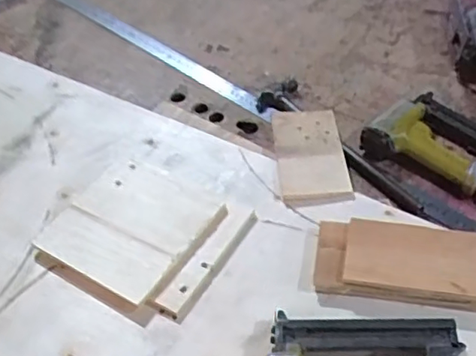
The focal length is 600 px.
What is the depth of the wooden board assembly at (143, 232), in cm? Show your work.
Opposite edges: (72, 197), (212, 281)
Physical size ≈ 20.3 cm
Size in the image = √((212 - 72)² + (281 - 197)²) = 163 px
Distance = focal length × physical size / size in the image = 600 × 20.3 / 163 = 74.7 cm
